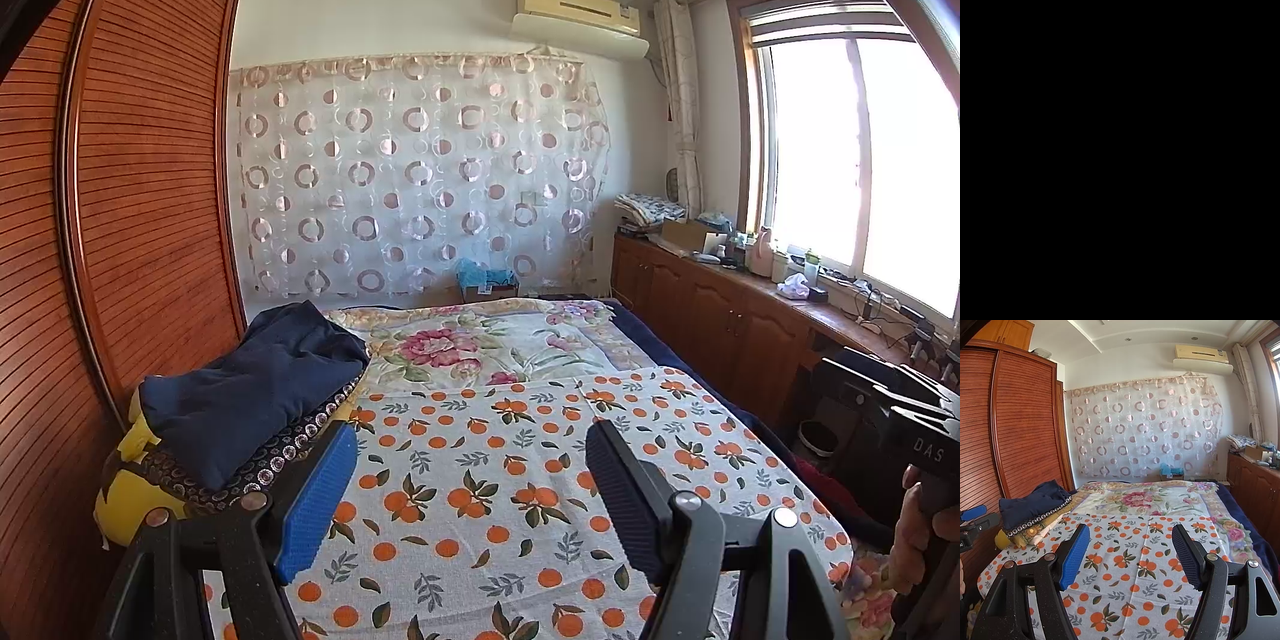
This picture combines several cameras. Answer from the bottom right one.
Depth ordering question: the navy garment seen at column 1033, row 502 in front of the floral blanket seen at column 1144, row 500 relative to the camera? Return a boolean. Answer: True
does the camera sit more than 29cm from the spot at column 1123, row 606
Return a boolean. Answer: False
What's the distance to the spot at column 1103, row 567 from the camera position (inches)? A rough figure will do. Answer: 11
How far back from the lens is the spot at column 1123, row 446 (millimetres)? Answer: 2110
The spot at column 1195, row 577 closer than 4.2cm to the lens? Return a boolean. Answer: False
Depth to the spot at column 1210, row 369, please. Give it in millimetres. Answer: 1386
